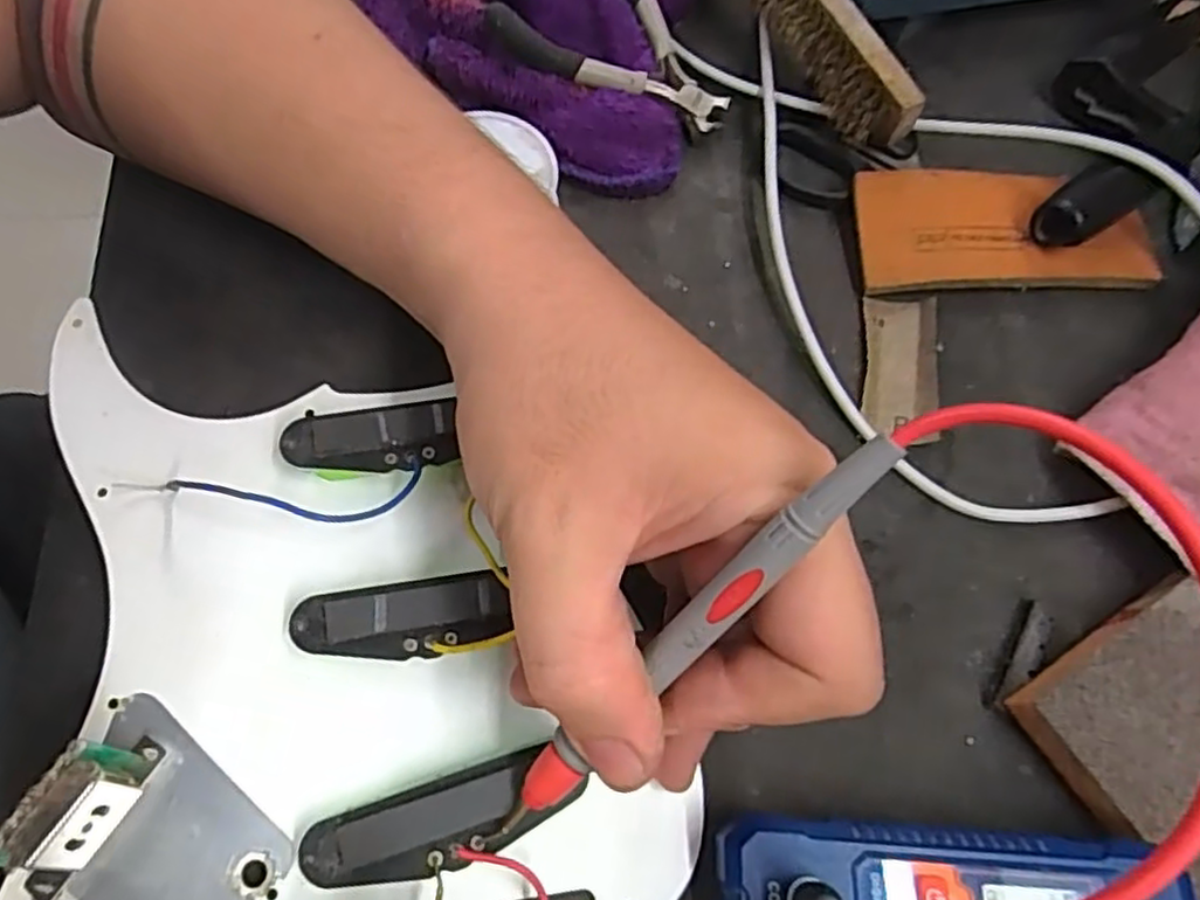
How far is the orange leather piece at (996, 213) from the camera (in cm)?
29.1
